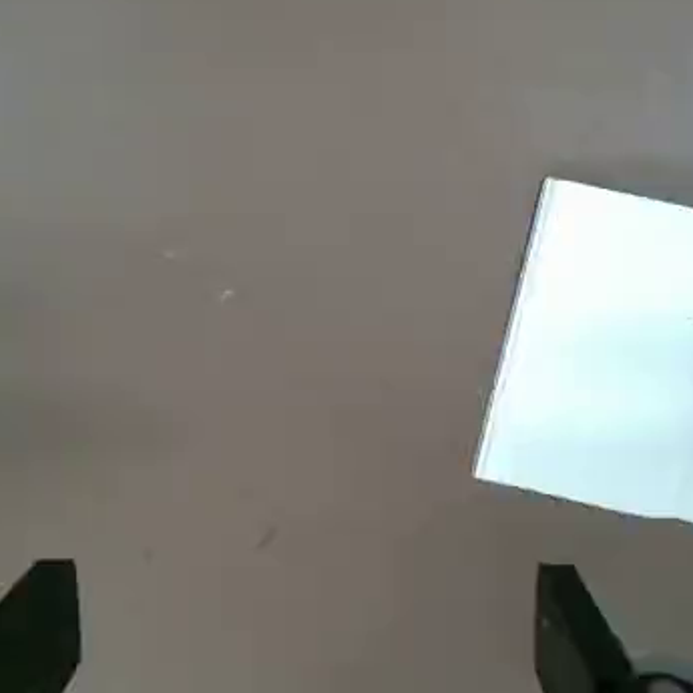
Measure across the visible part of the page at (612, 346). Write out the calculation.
Real size ~ 21.3 cm
Opposite edges: (575, 499), (648, 198)
Apparent size = sqrt((648 - 575)**2 + (499 - 198)**2) = 310 px
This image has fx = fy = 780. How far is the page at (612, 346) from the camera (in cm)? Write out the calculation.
Depth = focal length * real size / apparent size = 780 * 21.3 / 310 = 53.6 cm
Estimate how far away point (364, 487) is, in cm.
54.7
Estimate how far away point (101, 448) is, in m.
0.54
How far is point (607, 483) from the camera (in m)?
0.55
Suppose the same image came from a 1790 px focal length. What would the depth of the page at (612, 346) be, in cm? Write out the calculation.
Depth = focal length * real size / apparent size = 1790 * 21.3 / 310 = 123.0 cm
